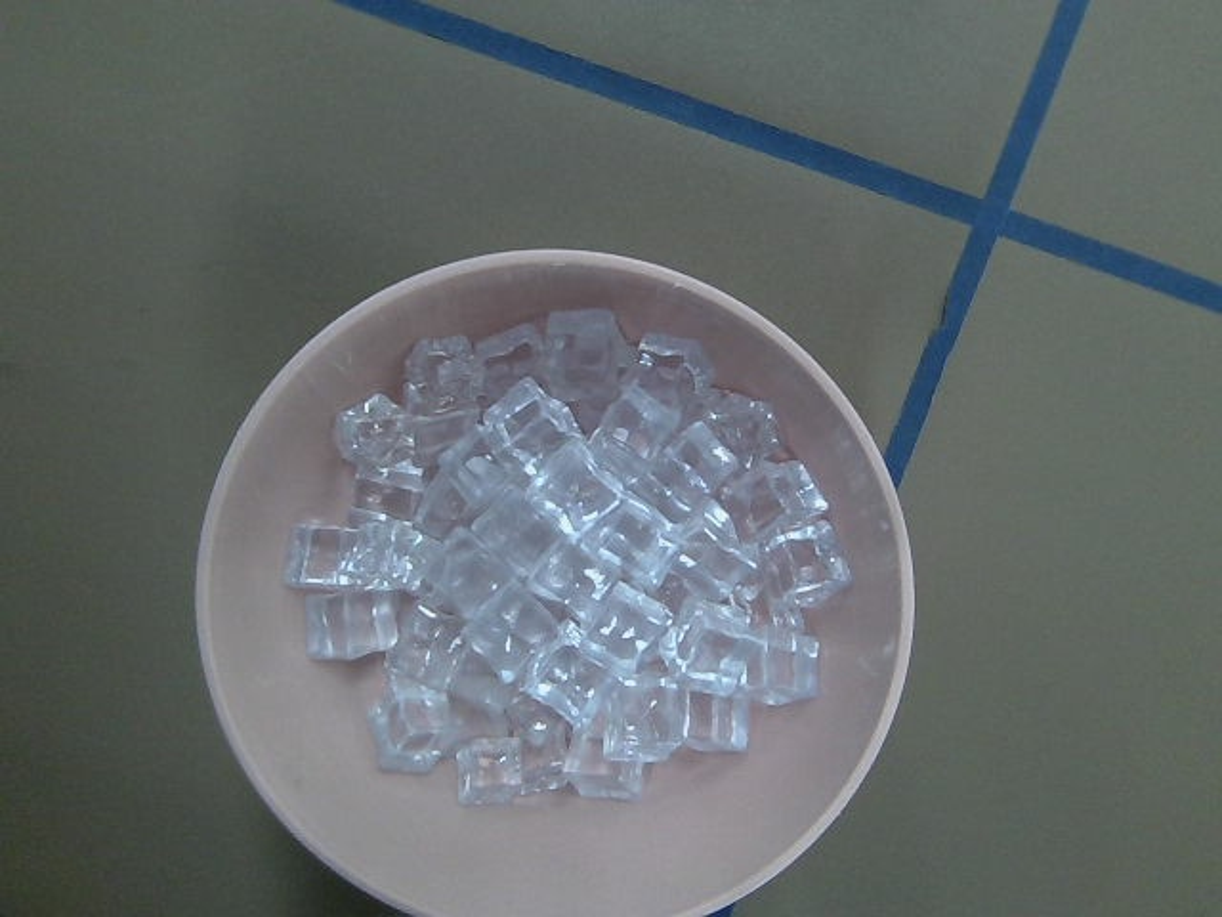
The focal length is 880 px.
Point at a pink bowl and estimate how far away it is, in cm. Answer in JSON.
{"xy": [718, 822], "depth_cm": 28.5}
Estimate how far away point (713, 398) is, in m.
0.29
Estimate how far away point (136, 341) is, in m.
0.34
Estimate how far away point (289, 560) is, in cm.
28.5
